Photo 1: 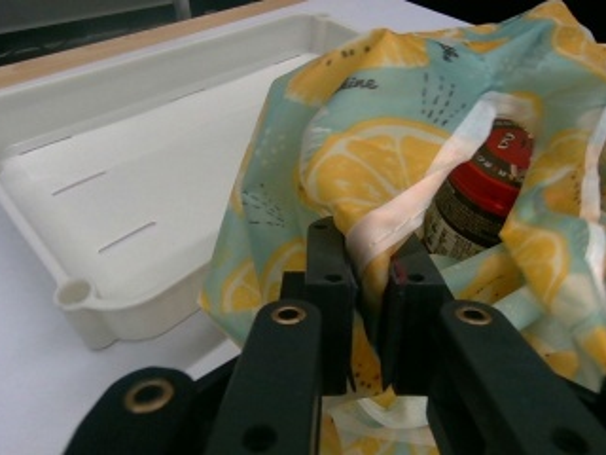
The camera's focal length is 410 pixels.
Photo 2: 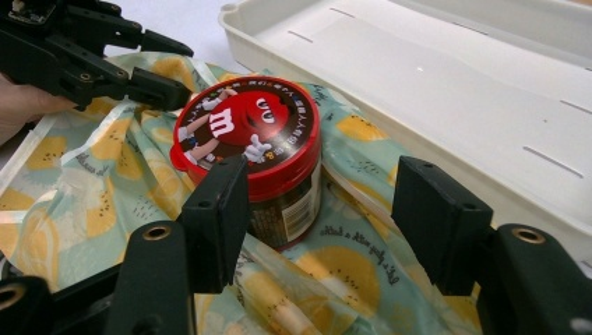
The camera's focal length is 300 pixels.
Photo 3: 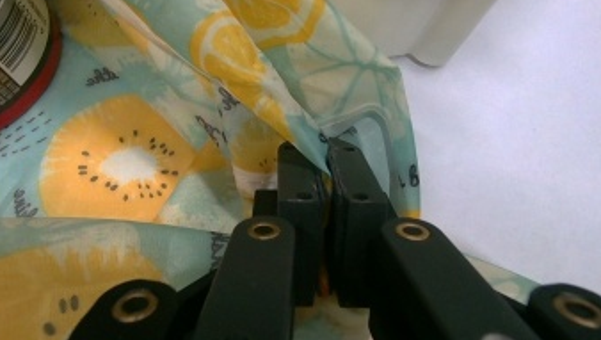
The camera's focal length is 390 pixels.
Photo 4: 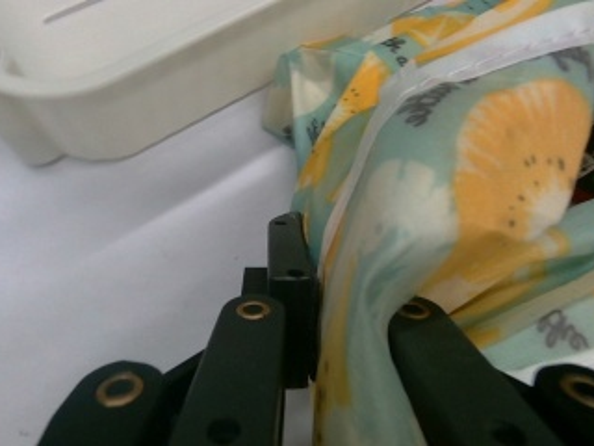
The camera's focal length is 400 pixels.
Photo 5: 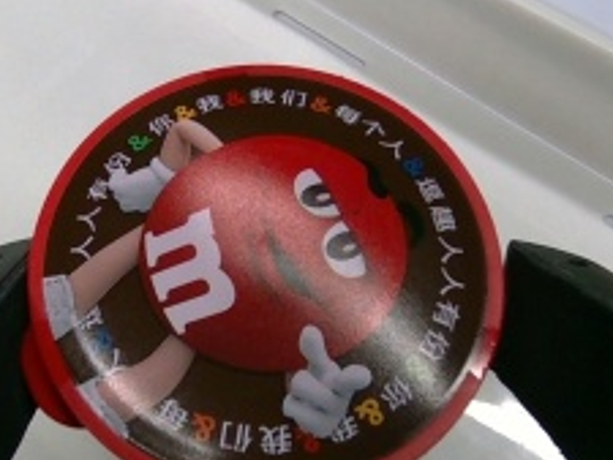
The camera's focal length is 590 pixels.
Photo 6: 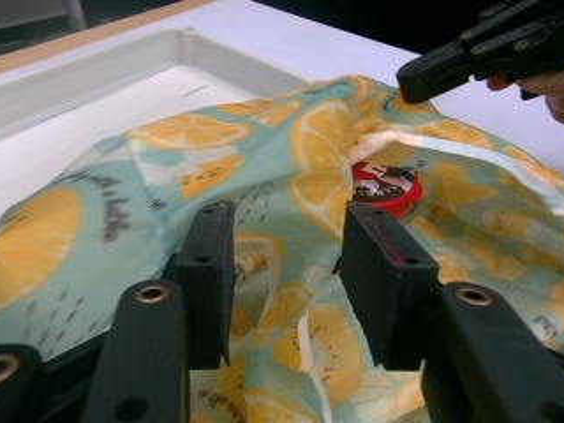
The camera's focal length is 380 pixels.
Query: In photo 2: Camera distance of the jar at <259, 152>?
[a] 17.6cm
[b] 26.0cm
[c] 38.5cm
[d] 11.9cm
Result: d
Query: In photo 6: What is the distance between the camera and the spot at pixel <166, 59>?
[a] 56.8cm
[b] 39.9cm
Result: b
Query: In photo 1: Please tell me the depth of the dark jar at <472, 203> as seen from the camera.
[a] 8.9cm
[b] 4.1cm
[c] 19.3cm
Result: c
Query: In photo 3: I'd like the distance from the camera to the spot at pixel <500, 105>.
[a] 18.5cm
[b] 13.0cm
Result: b
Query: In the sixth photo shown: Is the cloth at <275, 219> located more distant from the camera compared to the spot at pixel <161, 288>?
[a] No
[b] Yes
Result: b
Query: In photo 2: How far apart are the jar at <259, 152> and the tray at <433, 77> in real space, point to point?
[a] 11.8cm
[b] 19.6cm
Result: b
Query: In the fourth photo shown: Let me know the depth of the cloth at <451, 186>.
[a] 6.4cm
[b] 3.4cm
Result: a
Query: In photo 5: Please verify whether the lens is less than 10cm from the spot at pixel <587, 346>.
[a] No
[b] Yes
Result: b
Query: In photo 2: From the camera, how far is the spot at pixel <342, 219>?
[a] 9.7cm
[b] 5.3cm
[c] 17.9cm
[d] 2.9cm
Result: c
